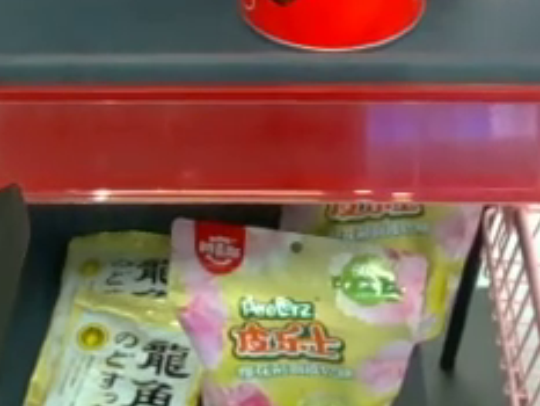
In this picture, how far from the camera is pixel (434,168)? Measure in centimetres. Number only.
25.7
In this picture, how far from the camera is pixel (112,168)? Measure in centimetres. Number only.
25.7
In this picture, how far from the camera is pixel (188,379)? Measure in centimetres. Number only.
61.8
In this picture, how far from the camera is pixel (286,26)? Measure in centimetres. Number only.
25.2
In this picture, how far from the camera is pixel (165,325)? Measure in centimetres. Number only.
65.2
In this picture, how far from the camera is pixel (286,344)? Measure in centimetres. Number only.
51.7
